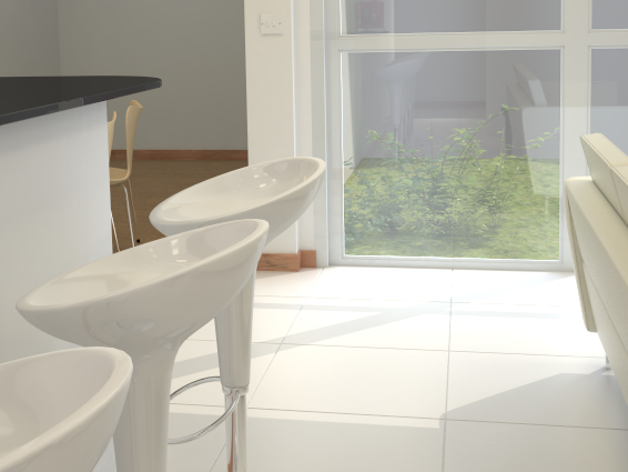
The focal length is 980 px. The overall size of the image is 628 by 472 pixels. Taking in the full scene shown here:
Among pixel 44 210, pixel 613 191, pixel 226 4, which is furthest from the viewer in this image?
pixel 226 4

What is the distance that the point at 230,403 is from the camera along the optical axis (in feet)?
8.28

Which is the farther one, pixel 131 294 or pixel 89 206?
pixel 89 206

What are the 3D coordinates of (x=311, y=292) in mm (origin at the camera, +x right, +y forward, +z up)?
(-16, 5004, -280)

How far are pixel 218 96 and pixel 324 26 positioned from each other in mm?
4449

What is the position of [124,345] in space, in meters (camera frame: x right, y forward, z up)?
(-0.31, 1.62, -0.18)

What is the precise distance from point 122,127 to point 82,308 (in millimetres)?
8485

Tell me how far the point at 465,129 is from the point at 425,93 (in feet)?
0.93

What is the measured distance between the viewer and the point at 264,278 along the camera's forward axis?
17.3 ft

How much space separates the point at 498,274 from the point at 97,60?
5722 mm

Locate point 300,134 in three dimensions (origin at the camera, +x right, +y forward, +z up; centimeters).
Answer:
(-8, 534, 55)

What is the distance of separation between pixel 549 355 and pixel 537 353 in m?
0.05

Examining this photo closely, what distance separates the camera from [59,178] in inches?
87.9

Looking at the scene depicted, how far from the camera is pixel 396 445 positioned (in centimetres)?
326

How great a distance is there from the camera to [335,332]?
4.39 m

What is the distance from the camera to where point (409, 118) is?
17.4 feet

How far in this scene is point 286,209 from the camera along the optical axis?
2.28m

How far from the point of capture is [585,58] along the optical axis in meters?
5.09

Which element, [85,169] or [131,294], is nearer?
[131,294]

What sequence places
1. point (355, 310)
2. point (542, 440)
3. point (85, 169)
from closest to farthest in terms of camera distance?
point (85, 169) < point (542, 440) < point (355, 310)

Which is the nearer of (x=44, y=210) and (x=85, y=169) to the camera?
(x=44, y=210)

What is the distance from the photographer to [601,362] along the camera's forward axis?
3996 millimetres

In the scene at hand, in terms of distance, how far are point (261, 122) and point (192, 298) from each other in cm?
377
